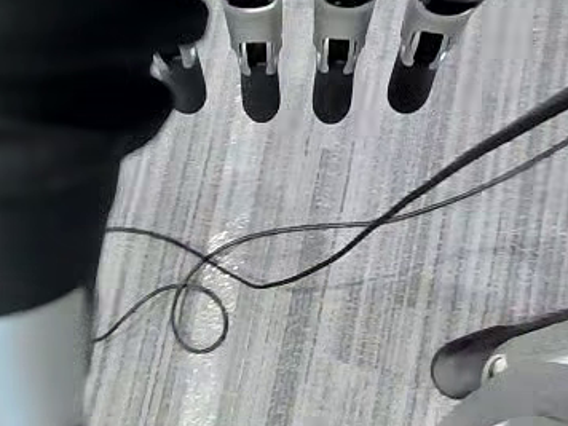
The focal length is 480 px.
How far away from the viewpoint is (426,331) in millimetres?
587

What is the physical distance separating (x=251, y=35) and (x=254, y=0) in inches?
0.63

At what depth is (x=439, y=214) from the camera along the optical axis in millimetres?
603

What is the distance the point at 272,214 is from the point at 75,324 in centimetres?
58.0

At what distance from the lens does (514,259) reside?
58.4 cm

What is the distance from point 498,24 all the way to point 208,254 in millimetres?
489

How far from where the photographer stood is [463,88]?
0.62 meters

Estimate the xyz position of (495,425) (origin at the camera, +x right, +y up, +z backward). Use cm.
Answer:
(7.4, -7.5, -17.3)

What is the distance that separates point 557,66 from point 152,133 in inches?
26.52

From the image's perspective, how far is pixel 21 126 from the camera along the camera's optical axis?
0.05 m

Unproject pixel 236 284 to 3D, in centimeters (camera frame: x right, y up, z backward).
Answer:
(-6.4, -9.7, -64.7)

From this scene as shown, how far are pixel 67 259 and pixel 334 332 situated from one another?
22.58 inches

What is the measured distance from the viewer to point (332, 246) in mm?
622

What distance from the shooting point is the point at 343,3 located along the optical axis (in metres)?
0.17

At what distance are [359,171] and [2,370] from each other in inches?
23.28

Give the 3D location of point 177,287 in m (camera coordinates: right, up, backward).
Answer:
(-0.149, -0.105, -0.670)

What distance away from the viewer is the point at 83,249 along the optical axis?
2.53 inches

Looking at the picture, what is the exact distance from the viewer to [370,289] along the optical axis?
1.989 ft
